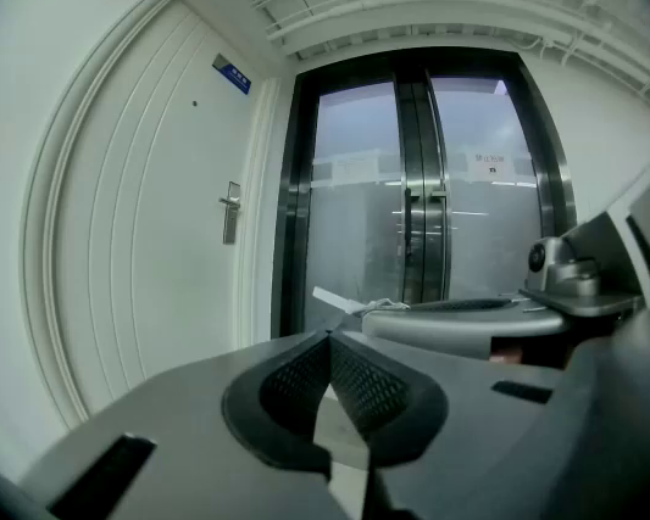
(1) Estimate the distance that separates the lock near [231, 214] and the point at [357, 84]. Measure in meters. (Use missing if it's out of view.)
Solution: 1.375 m
(2) Distance of the point at [376, 295] from the lens? Measure in meters.
Solution: 1.066 m
